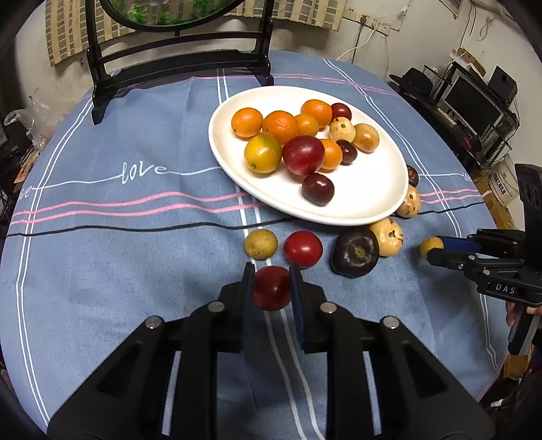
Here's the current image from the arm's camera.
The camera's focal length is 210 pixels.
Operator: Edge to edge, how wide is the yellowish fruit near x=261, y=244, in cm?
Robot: About 2.8cm.
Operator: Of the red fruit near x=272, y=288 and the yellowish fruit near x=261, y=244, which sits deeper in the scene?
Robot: The yellowish fruit is the more distant one.
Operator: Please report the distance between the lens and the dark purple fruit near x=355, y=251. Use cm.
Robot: Estimated at 16.9cm.
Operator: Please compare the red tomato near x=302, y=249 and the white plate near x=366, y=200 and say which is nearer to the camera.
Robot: The red tomato, it seems.
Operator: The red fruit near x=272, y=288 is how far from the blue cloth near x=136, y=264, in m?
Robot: Best guess: 0.122m.
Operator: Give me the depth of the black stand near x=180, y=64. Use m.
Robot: Roughly 0.301m from the viewpoint.
